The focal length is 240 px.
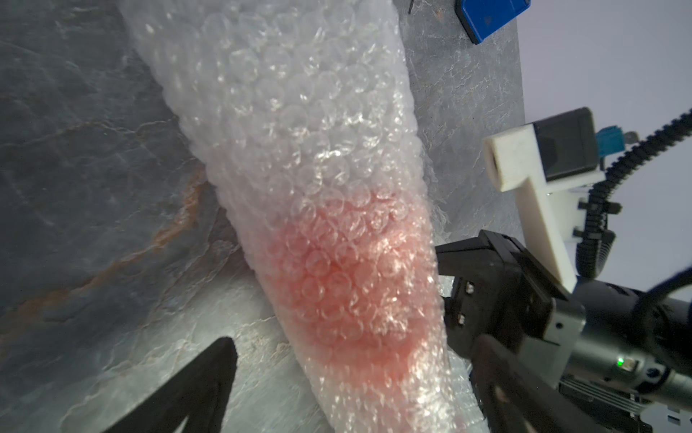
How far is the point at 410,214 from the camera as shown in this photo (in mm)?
93

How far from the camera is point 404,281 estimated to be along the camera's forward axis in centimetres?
9.6

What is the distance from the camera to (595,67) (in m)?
0.45

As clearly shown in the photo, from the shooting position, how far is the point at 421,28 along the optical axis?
26.6 centimetres

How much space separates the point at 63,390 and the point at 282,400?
0.10m

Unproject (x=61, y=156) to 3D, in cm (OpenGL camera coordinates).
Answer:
(-11.6, 2.2, -9.8)

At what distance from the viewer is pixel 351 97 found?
0.08 meters

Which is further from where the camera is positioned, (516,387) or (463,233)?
(463,233)

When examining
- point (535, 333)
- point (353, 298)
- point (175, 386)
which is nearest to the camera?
point (175, 386)

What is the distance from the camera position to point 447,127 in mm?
300

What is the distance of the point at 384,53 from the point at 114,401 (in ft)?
0.57

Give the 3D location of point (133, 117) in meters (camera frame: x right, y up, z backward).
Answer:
(-0.099, 0.042, -0.112)

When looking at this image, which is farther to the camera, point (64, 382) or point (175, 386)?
point (64, 382)

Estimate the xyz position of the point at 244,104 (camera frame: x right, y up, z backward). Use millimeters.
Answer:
(-31, 31, -73)

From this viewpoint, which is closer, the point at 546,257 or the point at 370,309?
the point at 370,309

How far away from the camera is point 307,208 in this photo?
0.08 metres

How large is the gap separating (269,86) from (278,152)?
1.8cm

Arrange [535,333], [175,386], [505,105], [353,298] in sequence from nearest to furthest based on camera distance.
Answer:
[175,386] → [353,298] → [535,333] → [505,105]

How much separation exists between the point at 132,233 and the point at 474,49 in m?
0.44

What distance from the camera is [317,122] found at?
0.07 m

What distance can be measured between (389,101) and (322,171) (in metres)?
0.03

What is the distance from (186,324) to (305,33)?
0.14 meters

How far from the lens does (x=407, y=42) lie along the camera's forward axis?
24.9 cm
